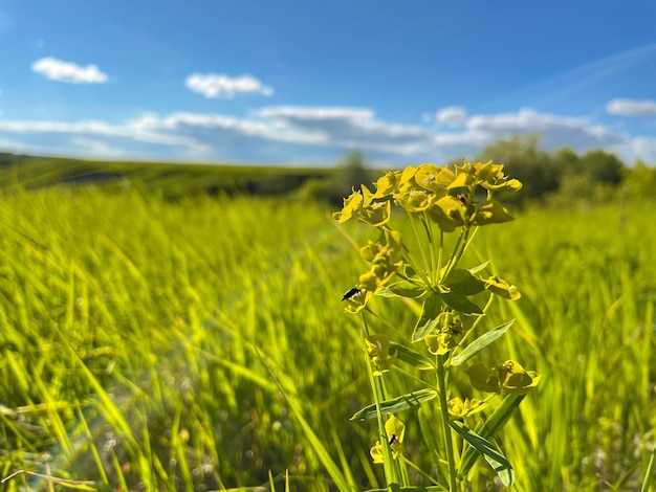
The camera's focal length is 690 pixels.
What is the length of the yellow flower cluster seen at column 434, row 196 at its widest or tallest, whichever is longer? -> 71 mm
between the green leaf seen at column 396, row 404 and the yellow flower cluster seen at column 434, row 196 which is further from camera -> The green leaf
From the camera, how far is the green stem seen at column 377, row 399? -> 292 mm
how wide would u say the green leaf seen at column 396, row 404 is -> 6 mm
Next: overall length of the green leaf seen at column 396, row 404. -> 40 mm
